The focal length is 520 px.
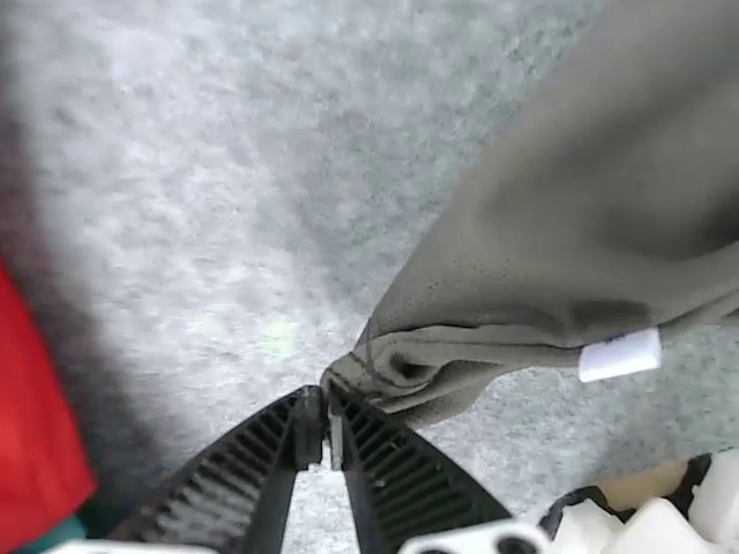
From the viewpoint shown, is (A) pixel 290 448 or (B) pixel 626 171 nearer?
(A) pixel 290 448

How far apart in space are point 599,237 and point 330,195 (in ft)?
0.23

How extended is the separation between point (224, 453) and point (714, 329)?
14.0 cm

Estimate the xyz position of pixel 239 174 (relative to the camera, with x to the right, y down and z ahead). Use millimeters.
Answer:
(-30, -25, 134)

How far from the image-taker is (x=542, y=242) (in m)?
0.14

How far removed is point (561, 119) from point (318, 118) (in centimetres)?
5.8

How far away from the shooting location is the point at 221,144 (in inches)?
5.14

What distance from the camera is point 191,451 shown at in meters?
0.17

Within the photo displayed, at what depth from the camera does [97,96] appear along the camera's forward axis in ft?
0.41

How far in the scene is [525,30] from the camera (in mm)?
123

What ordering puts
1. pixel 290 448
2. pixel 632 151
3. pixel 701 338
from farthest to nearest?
1. pixel 701 338
2. pixel 632 151
3. pixel 290 448

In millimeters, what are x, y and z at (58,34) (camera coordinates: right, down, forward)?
(-67, -54, 119)

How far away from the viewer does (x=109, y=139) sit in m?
0.13

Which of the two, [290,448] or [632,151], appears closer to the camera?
[290,448]

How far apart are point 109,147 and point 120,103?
1.1 cm

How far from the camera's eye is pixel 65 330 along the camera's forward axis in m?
0.15

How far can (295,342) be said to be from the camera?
0.16 m

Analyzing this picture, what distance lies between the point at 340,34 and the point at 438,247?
5.7 cm

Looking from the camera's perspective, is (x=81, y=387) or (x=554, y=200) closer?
(x=554, y=200)

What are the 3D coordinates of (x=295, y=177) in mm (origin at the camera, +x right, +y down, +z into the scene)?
(-16, -25, 135)

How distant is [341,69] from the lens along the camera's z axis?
124mm

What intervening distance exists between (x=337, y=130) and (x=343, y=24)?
0.02m

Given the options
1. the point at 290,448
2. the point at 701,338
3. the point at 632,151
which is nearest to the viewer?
the point at 290,448
